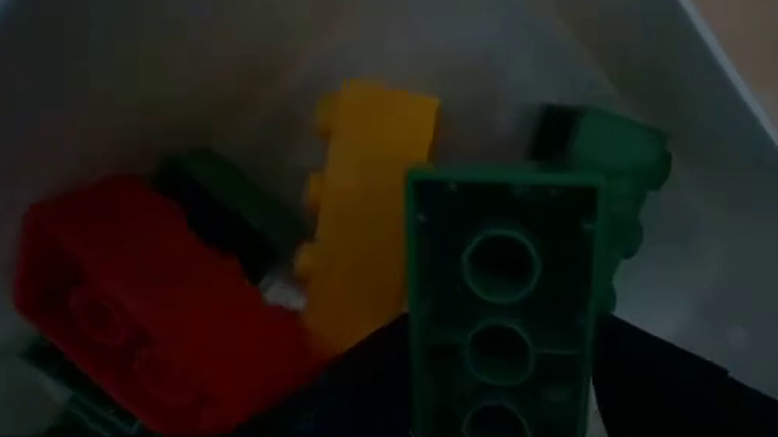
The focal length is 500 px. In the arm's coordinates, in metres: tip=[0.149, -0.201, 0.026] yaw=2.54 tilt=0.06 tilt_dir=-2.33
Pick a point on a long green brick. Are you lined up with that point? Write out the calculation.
Long green brick: pixel (501, 350)
Spot straight below the gripper: (509, 331)
Error right in the image ≈ -0.004 m
Error up in the image ≈ 0.004 m
Image right, in the arm's axes = (cos(yaw), sin(yaw)) = (cos(2.54), sin(2.54)) = (-0.824, 0.566)
Image up, in the arm's axes = (-sin(yaw), cos(yaw)) = (-0.566, -0.824)
Move = error right × image right + error up × image up = -0.004 × (-0.824, 0.566) + 0.004 × (-0.566, -0.824) = (0.001, -0.006) m
Target = tip + move = (0.149, -0.201) + (0.001, -0.006) = (0.150, -0.207) m
Length of the move = √(0.001² + (-0.006)²) = 0.006 m
Lined up (within 0.02 m)? 0.006 < 0.02, so yes
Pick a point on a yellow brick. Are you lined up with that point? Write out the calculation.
Yellow brick: pixel (362, 198)
Spot straight below the gripper: (509, 331)
Error right in the image ≈ -0.031 m
Error up in the image ≈ 0.029 m
Image right, in the arm's axes = (cos(yaw), sin(yaw)) = (cos(2.54), sin(2.54)) = (-0.824, 0.566)
Image up, in the arm's axes = (-sin(yaw), cos(yaw)) = (-0.566, -0.824)
Move = error right × image right + error up × image up = -0.031 × (-0.824, 0.566) + 0.029 × (-0.566, -0.824) = (0.009, -0.041) m
Target = tip + move = (0.149, -0.201) + (0.009, -0.041) = (0.158, -0.242) m
Length of the move = √(0.009² + (-0.041)²) = 0.042 m
Lined up (within 0.02 m)? 0.042 ≥ 0.02, so no
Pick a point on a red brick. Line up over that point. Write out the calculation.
Red brick: pixel (135, 328)
Spot straight below the gripper: (509, 331)
Error right in the image ≈ -0.070 m
Error up in the image ≈ 0.009 m
Image right, in the arm's axes = (cos(yaw), sin(yaw)) = (cos(2.54), sin(2.54)) = (-0.824, 0.566)
Image up, in the arm's axes = (-sin(yaw), cos(yaw)) = (-0.566, -0.824)
Move = error right × image right + error up × image up = -0.070 × (-0.824, 0.566) + 0.009 × (-0.566, -0.824) = (0.053, -0.047) m
Target = tip + move = (0.149, -0.201) + (0.053, -0.047) = (0.202, -0.248) m
Length of the move = √(0.053² + (-0.047)²) = 0.071 m
Lined up before moving (within 0.02 m)? 0.071 ≥ 0.02, so no
